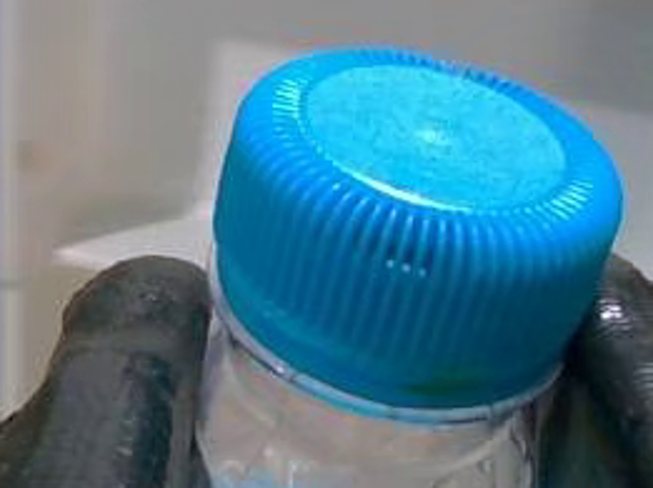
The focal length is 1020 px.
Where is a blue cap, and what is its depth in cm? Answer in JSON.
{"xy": [414, 223], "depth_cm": 6.9}
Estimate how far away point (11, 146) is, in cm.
47.4
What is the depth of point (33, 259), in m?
0.510
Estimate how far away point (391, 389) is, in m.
0.074
